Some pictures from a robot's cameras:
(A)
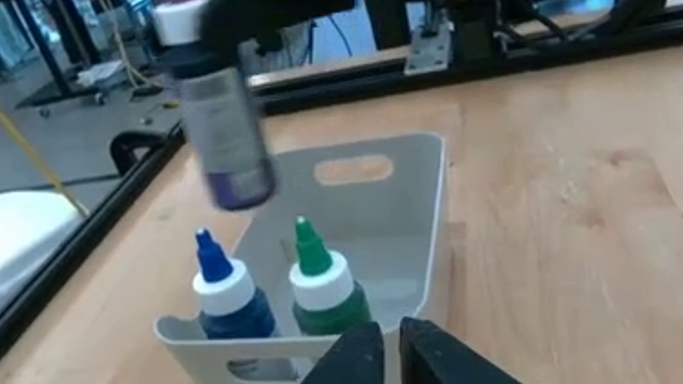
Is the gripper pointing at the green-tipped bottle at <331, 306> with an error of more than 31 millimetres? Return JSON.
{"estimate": true}
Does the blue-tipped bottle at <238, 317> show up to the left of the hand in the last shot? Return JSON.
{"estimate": true}
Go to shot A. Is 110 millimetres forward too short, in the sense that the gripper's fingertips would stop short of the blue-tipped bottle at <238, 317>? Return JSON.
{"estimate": true}
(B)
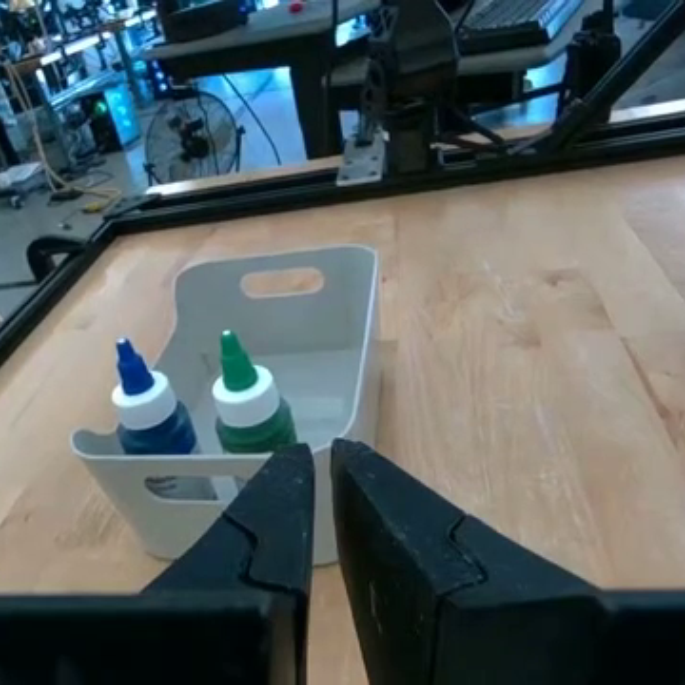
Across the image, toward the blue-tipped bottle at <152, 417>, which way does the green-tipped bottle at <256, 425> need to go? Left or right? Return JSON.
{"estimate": "left"}
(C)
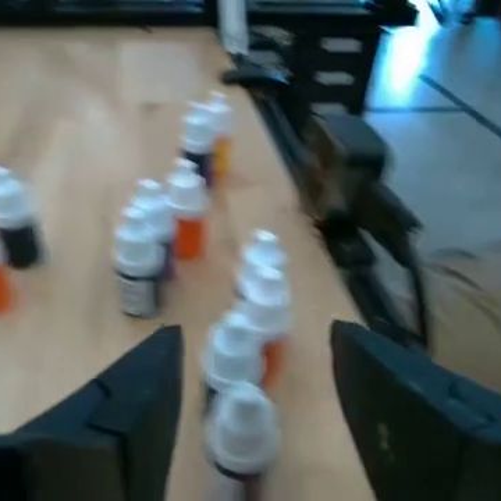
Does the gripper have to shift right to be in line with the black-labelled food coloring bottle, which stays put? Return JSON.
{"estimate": false}
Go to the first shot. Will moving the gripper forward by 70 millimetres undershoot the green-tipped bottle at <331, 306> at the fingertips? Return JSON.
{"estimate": true}
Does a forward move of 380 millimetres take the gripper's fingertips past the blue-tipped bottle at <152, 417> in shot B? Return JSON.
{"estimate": true}
